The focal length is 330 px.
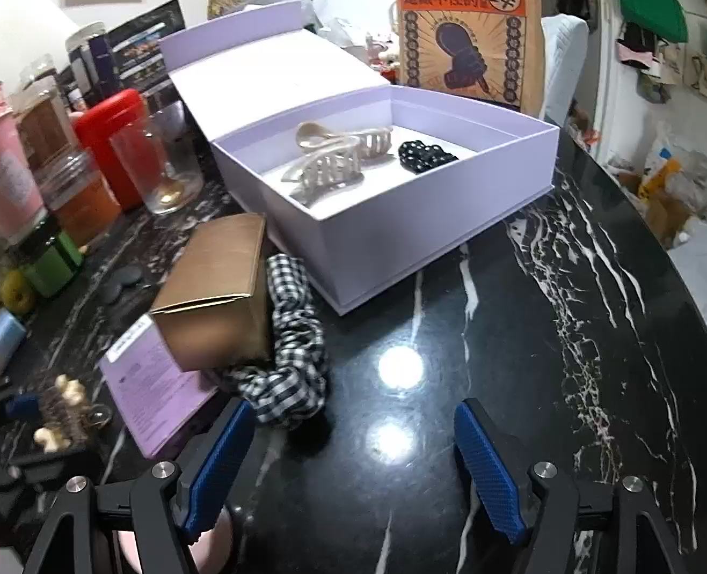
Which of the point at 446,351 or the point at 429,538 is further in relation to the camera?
the point at 446,351

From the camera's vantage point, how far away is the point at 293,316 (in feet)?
0.46

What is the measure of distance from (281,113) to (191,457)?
30.8 centimetres

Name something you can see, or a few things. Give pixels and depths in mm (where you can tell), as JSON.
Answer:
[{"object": "gold carton", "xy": [222, 295], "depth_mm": 114}, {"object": "purple flat box", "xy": [158, 391], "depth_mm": 132}, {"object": "open lilac box", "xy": [415, 204], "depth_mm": 157}, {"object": "red container", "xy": [112, 145]}, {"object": "checked scrunchie", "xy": [292, 359], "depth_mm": 120}, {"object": "paper bag", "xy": [469, 27]}]

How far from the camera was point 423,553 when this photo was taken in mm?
86

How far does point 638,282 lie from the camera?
0.500ft

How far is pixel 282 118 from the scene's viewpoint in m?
0.29

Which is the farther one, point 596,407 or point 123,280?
point 123,280

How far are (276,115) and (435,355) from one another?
272mm

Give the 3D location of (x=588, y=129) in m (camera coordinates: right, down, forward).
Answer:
(1.302, -0.917, 1.352)

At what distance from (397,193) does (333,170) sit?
4.81 inches

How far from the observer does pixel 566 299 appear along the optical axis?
0.15 meters

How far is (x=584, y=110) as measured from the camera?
1.33m

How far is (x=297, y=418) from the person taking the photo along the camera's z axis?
11.2 centimetres

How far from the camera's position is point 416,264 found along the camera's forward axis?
18.1 centimetres

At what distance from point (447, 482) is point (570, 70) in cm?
64.5

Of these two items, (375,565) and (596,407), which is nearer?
(375,565)

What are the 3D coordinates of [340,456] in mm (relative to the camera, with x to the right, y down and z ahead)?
(-5, 66, 118)
